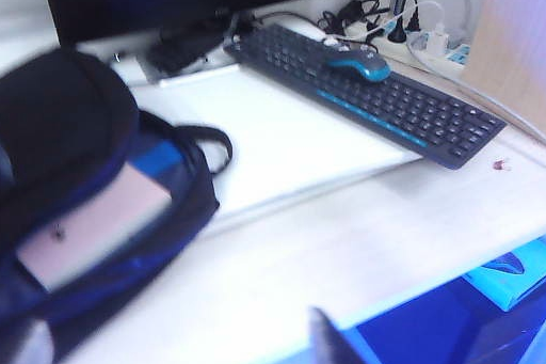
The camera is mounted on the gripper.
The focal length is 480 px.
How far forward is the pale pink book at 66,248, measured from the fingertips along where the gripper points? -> 0.305 metres.
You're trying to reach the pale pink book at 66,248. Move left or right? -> Left.
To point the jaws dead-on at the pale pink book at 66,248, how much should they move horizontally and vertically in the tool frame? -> 0.152 metres to the left, 0.260 metres down.
